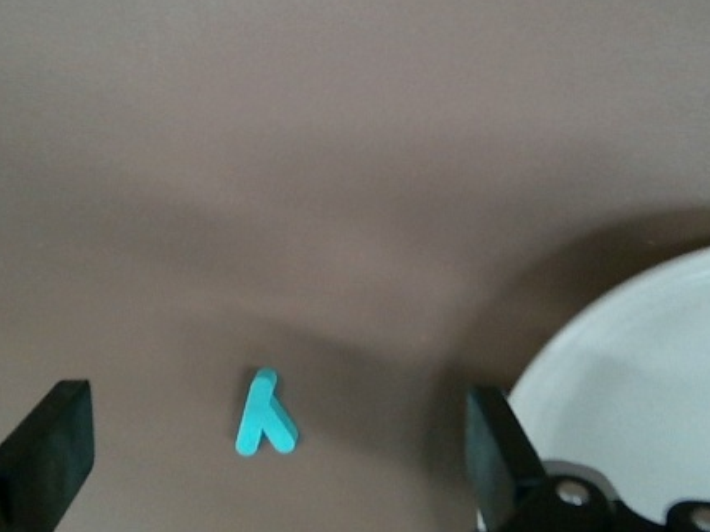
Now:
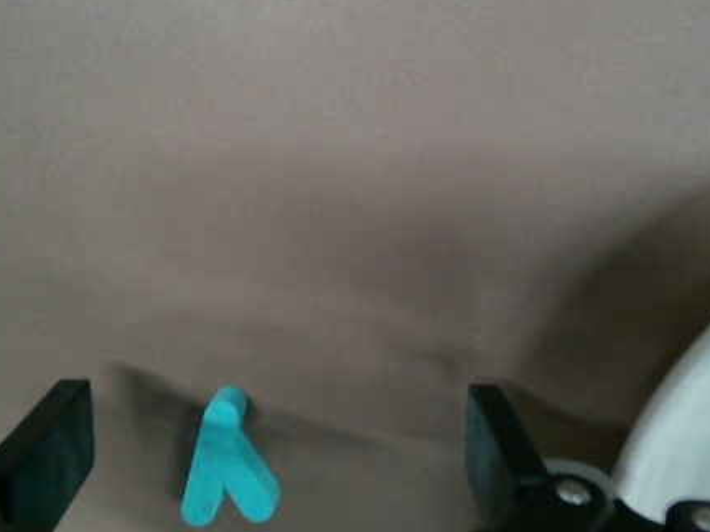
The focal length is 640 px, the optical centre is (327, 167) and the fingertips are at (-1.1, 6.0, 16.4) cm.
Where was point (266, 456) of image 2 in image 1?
[289, 410]
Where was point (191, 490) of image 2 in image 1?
[242, 431]
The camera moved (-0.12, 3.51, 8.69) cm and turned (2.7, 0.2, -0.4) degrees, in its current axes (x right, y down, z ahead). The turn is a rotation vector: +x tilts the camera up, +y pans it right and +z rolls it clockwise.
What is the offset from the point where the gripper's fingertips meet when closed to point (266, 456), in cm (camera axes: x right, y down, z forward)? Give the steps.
In image 1: (289, 410)
Lens distortion: small
With the camera's turn undone = (289, 410) rotated by (-2.7, -0.2, 0.4) degrees = (284, 445)
Disparity in x = 284 − 266 = 18 px
Pixels from centre = 284 − 327 = -43 px
Depth = (focal length × move right − pixels from centre × move ahead) ÷ disparity = (640 × (-0.12) − (-43) × 8.69) ÷ 18 = (-76.8 − (-373.67)) ÷ 18 = 296.87 ÷ 18 = 16.5 cm
Right of the camera = (x − centre x) × depth ÷ focal length = (266 − 327) × 16.5 ÷ 640 = -1.6 cm
Down from the camera = (y − centre y) × depth ÷ focal length = (456 − 167) × 16.5 ÷ 640 = 7.5 cm
From the fingertips = (right, down, depth) − fingertips = (-1.6, 7.5, 16.5) − (-1.1, 6.0, 16.4) = (-0.5, 1.5, 0.1) cm
Would closing now pinch that exact spot? maybe
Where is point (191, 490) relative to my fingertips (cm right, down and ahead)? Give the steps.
In image 1: (242, 431)
Lens distortion: small
With the camera's turn undone = (242, 431) rotated by (-2.7, -0.2, 0.4) degrees = (236, 467)
Disparity in x = 236 − 191 = 45 px
Pixels from centre = 236 − 327 = -91 px
Depth = (focal length × move right − pixels from centre × move ahead) ÷ disparity = (640 × (-0.12) − (-91) × 8.69) ÷ 45 = (-76.8 − (-790.79)) ÷ 45 = 713.99 ÷ 45 = 15.9 cm
Right of the camera = (x − centre x) × depth ÷ focal length = (191 − 327) × 15.9 ÷ 640 = -3.4 cm
Down from the camera = (y − centre y) × depth ÷ focal length = (490 − 167) × 15.9 ÷ 640 = 8.0 cm
From the fingertips = (right, down, depth) − fingertips = (-3.4, 8.0, 15.9) − (-1.1, 6.0, 16.4) = (-2.3, 2.0, -0.5) cm
Would closing now pinch that exact spot? no
